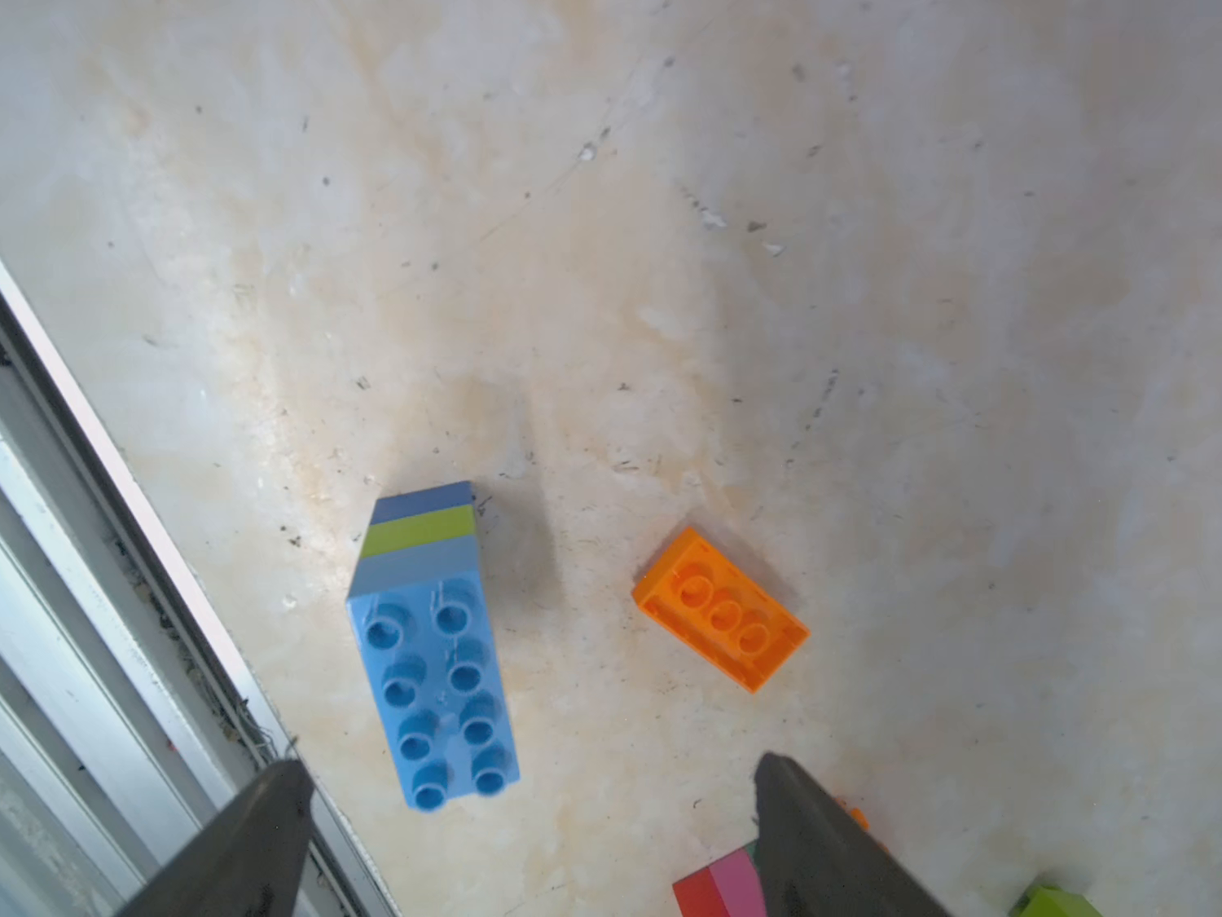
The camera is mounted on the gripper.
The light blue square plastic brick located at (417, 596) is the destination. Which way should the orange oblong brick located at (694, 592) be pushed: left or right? Left
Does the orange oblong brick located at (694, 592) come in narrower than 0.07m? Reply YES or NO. YES
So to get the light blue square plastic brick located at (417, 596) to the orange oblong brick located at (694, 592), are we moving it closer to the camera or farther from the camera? Farther
